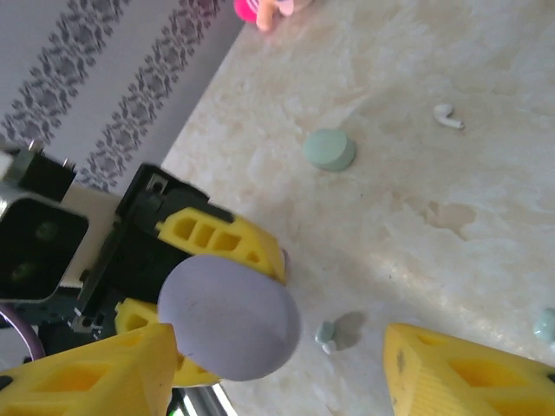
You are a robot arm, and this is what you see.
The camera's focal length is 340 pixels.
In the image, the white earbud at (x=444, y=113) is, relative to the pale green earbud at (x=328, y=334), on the right.
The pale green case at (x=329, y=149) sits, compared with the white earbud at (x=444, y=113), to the left in the photo.
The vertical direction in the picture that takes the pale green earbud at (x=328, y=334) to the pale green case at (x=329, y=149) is up.
